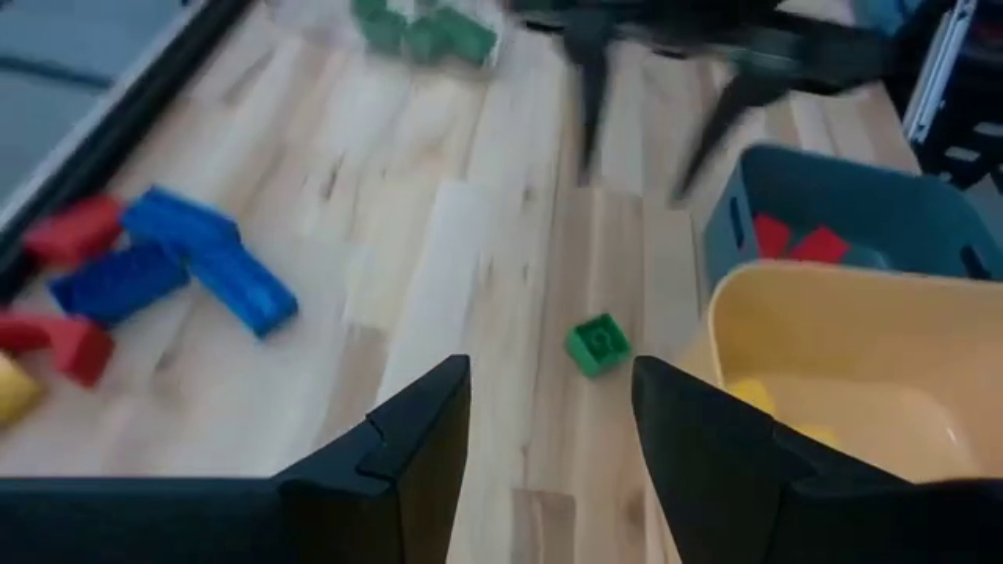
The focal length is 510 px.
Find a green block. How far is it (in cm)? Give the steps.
Pixel: (597, 343)
Edge pixels: (574, 359), (621, 331)
Size in pixels = √((621 − 574)² + (359 − 331)²) = 55 px
True size ≈ 3.7 cm
Depth = focal length × true size / size in pixels = 510 × 3.7 / 55 = 34.3 cm
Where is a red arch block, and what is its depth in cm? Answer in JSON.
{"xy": [82, 345], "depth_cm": 27.3}
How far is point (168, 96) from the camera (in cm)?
40.5
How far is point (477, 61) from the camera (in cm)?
49.2
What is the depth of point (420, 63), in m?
0.489
